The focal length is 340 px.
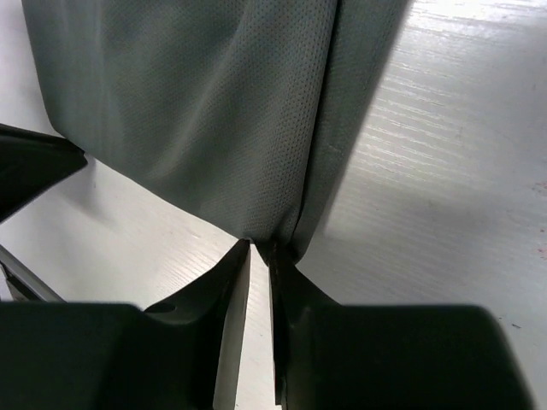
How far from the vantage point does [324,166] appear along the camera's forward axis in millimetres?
134

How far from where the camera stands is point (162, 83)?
0.526 ft

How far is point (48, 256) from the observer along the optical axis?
1.238ft

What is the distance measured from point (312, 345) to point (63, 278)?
0.425 meters

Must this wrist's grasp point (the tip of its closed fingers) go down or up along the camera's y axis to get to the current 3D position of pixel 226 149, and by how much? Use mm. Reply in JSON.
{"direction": "up", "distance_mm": 45}

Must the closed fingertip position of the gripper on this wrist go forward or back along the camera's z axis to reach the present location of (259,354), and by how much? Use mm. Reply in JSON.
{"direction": "forward", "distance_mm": 63}

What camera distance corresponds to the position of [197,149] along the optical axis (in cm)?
16.1

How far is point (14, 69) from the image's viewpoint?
254 mm

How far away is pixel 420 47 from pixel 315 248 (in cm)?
9.0

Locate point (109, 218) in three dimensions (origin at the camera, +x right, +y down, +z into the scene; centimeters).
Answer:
(-12.7, 0.6, 25.7)

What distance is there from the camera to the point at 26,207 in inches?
14.13

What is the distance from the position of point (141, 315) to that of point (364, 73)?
0.345 ft

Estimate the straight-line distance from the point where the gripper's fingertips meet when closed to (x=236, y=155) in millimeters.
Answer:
43

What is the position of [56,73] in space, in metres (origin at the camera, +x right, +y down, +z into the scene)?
(-0.137, -0.086, 0.208)

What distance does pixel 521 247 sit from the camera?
4.21 inches

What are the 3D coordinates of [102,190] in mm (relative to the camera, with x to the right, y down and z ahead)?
(-127, -15, 246)

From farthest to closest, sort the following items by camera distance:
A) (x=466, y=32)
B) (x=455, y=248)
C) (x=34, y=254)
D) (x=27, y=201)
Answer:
1. (x=34, y=254)
2. (x=27, y=201)
3. (x=455, y=248)
4. (x=466, y=32)

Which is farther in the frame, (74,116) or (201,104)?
(74,116)

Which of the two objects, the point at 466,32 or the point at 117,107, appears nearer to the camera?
the point at 466,32

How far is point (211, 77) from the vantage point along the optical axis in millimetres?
144

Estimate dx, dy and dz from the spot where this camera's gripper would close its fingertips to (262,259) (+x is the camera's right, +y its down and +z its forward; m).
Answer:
(0.001, 0.009, 0.024)

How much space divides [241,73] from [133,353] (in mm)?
118

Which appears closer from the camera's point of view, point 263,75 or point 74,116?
point 263,75

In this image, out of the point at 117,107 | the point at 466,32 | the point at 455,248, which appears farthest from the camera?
the point at 117,107

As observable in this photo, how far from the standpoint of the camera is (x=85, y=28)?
0.176 metres

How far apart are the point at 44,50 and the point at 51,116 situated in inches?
1.68

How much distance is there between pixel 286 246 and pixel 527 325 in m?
0.096
